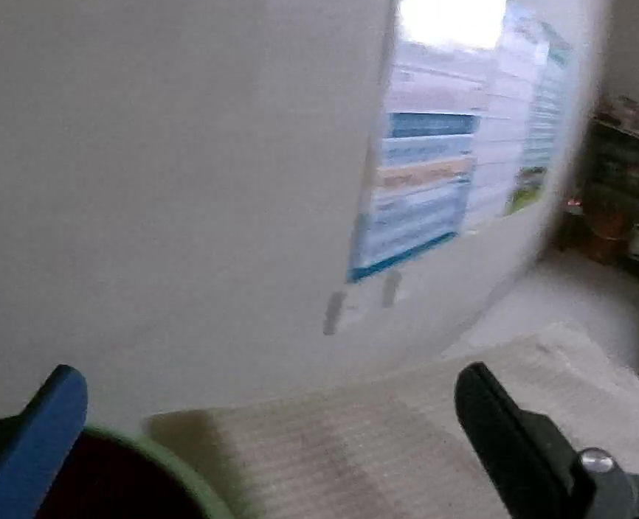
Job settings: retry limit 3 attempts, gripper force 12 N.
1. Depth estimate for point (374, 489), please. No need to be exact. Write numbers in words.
Thirty-four centimetres.
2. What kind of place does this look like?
It looks like an indoor room with a plain pale wall that has printed sheets stuck on it.
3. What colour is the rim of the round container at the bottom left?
Pale green
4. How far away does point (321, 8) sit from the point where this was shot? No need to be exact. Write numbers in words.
Forty-six centimetres.
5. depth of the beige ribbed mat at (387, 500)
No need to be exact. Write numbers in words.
Thirty-three centimetres.
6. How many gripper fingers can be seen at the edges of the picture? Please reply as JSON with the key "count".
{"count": 2}
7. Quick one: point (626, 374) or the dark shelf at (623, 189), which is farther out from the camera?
The dark shelf at (623, 189).
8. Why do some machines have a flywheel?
A flywheel stores rotational energy and helps keep the machine's speed steady.
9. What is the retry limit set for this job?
3 attempts
